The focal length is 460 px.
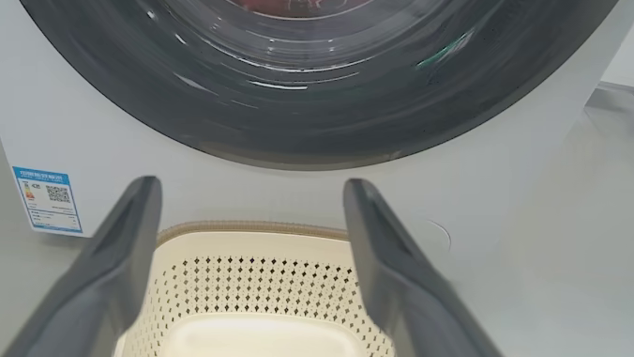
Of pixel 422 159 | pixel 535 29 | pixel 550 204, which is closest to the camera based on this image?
pixel 535 29

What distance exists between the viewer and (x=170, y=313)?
1.631 feet

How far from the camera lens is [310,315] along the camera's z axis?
21.29 inches

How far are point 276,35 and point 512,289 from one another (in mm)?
479

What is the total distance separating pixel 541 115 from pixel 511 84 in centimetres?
9.1

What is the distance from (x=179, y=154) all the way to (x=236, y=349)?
0.218 m

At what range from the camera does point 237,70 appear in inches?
15.15

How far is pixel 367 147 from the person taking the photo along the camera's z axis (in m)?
0.403

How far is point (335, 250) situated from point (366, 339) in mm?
104

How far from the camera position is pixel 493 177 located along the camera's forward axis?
0.487 meters

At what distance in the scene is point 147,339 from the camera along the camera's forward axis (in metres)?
0.460

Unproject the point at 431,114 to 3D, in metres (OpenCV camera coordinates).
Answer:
(0.092, -0.052, 0.383)

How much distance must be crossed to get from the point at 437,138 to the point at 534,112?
4.14 inches

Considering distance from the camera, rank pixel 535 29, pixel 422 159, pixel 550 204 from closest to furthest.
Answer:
pixel 535 29
pixel 422 159
pixel 550 204

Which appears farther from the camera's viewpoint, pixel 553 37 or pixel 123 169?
pixel 123 169

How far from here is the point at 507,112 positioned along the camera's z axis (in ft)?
1.412

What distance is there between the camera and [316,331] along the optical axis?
1.770ft

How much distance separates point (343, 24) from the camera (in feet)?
1.312

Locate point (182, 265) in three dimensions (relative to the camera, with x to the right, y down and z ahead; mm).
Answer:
(-137, 89, 474)

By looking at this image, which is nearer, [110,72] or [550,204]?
[110,72]

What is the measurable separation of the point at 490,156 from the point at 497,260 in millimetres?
280

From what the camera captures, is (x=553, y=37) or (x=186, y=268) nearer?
(x=553, y=37)

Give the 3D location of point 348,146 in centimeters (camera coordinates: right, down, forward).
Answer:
(2.7, -2.8, 40.3)
